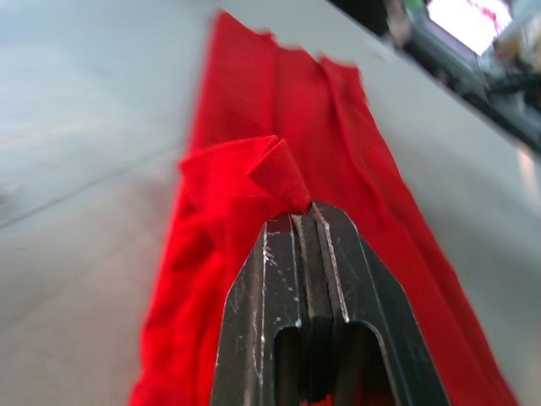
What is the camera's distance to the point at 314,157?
247mm

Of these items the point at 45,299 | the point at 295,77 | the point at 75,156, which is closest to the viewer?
the point at 45,299

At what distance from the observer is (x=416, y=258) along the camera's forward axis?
21.3cm

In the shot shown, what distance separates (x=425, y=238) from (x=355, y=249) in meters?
0.198

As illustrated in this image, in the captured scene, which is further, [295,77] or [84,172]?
[295,77]

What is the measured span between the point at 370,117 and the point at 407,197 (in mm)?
105

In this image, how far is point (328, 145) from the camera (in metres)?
0.260

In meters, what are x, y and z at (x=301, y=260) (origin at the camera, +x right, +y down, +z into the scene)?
(0.006, 0.012, 0.067)

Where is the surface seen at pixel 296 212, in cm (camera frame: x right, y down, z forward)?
(0.6, 0.3, 8.3)

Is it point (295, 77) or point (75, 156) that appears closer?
point (75, 156)

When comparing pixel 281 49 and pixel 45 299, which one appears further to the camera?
pixel 281 49

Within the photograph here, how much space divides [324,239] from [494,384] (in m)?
0.181

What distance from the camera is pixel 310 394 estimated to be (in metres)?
0.062

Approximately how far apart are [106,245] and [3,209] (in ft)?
0.144

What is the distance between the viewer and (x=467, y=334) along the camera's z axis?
194mm

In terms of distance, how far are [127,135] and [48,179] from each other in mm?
50

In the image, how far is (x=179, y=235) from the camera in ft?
0.486

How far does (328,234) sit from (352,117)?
0.274 meters

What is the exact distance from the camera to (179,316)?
124mm

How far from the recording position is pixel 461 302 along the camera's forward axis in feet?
0.690

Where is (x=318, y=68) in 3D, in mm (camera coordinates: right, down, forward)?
(52, -147, 367)

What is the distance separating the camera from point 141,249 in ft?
0.484

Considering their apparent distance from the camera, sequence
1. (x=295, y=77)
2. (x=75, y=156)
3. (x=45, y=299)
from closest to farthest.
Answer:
(x=45, y=299) < (x=75, y=156) < (x=295, y=77)
